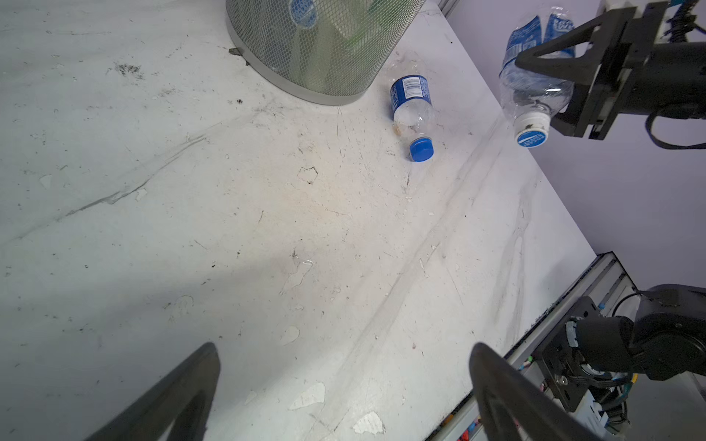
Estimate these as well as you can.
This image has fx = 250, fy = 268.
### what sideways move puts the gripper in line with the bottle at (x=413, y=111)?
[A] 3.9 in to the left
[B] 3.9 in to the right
[B]

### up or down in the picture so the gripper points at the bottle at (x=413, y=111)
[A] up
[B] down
[A]

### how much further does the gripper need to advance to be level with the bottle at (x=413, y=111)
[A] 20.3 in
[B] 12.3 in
[B]

